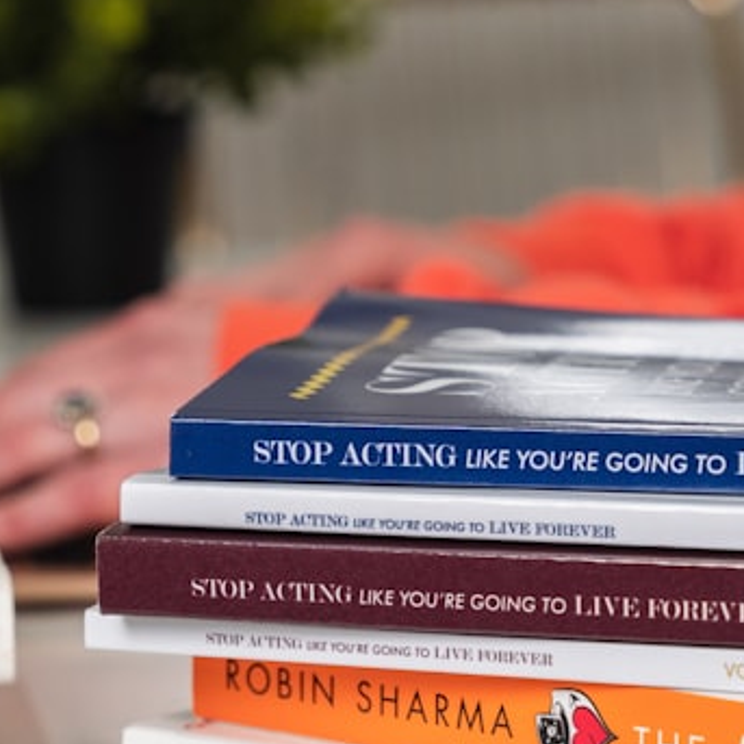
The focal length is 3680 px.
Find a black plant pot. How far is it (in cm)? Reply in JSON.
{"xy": [94, 213], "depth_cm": 135.8}
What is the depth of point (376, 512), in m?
0.68
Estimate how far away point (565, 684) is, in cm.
68.1
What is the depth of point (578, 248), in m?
1.05
